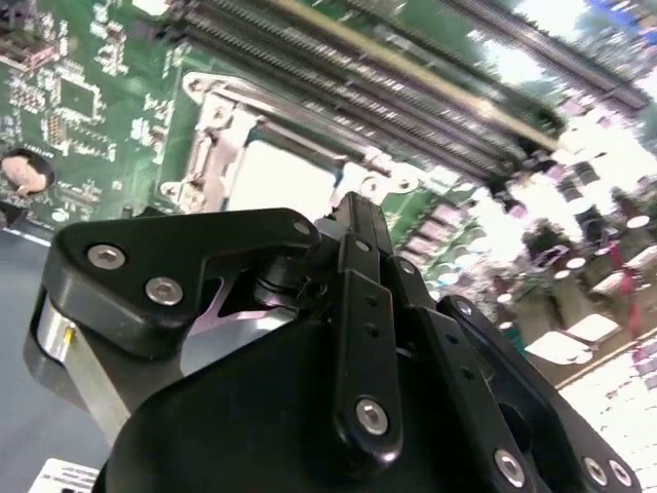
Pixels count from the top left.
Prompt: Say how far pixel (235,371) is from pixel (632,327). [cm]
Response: Around 18.6 centimetres.

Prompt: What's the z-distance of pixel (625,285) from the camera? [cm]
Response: Around 18.1 centimetres.

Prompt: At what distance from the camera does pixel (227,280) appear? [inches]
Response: Around 3.9 inches.

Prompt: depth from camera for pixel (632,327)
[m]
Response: Around 0.178 metres.

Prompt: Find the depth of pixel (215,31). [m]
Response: Around 0.143 metres.

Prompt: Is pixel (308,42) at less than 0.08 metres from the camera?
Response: No.

